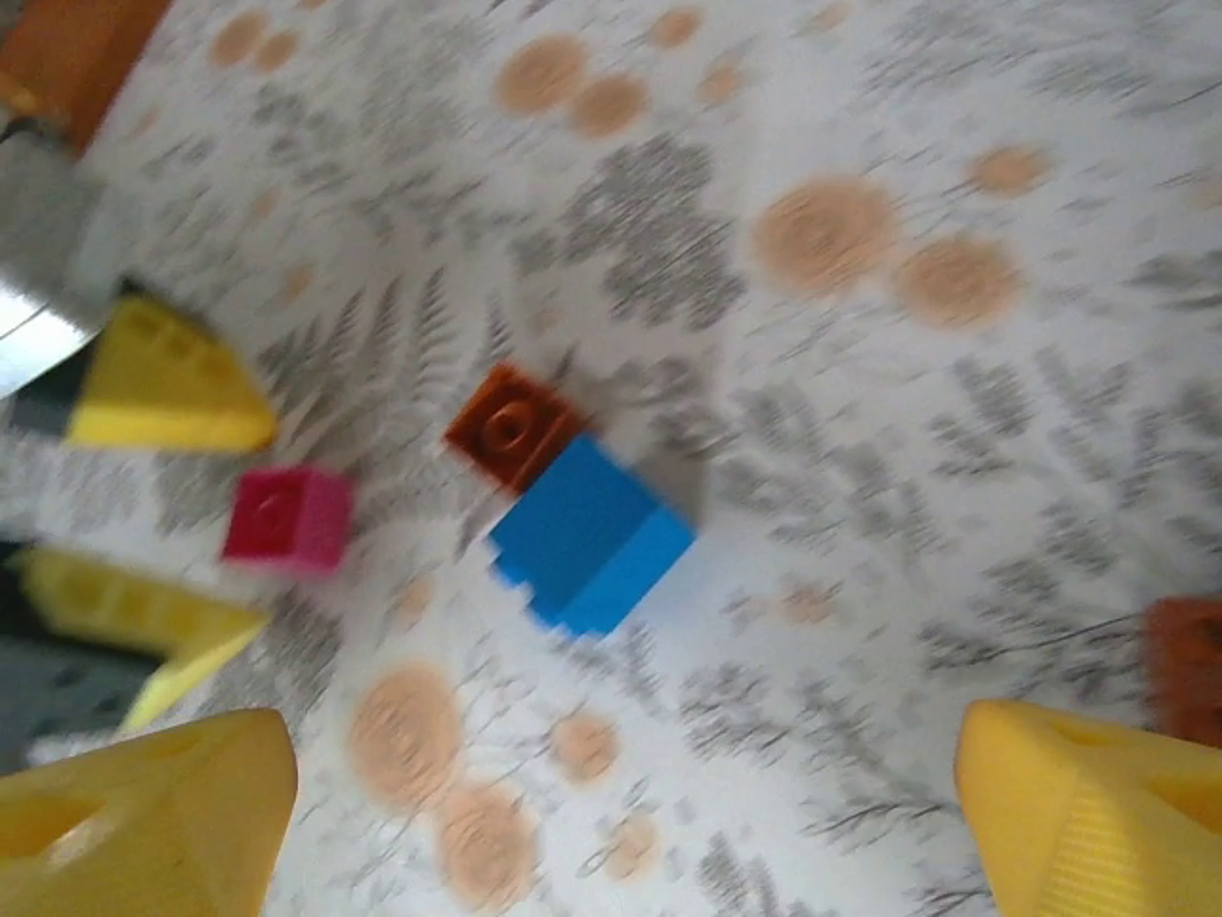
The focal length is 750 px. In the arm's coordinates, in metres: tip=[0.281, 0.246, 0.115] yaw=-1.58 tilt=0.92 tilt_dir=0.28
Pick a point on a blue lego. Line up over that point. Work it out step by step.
Blue lego: at (587, 535)
Where the gripper would land: (771, 765)
Gap right in the image ≈ -0.034 m
Gap up in the image ≈ 0.053 m
Image right, in the arm's axes = (cos(yaw), sin(yaw)) = (cos(-1.58), sin(-1.58)) = (-0.009, -1.000)
Image up, in the arm's axes = (-sin(yaw), cos(yaw)) = (1.000, -0.009)
Move = gap right × image right + gap up × image up = -0.034 × (-0.009, -1.000) + 0.053 × (1.000, -0.009) = (0.053, 0.034) m
Target = tip + move = (0.281, 0.246) + (0.053, 0.034) = (0.334, 0.280) m
Length of the move = √(0.053² + 0.034²) = 0.063 m
Lined up before the move (within 0.02 m)? 0.063 ≥ 0.02, so no
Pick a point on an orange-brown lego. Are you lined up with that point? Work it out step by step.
Orange-brown lego: at (516, 425)
Where the gripper would land: (771, 765)
Gap right in the image ≈ -0.062 m
Gap up in the image ≈ 0.094 m
Image right, in the arm's axes = (cos(yaw), sin(yaw)) = (cos(-1.58), sin(-1.58)) = (-0.009, -1.000)
Image up, in the arm's axes = (-sin(yaw), cos(yaw)) = (1.000, -0.009)
Move = gap right × image right + gap up × image up = -0.062 × (-0.009, -1.000) + 0.094 × (1.000, -0.009) = (0.095, 0.061) m
Target = tip + move = (0.281, 0.246) + (0.095, 0.061) = (0.376, 0.307) m
Length of the move = √(0.095² + 0.061²) = 0.113 m
Lined up (within 0.02 m)? 0.113 ≥ 0.02, so no
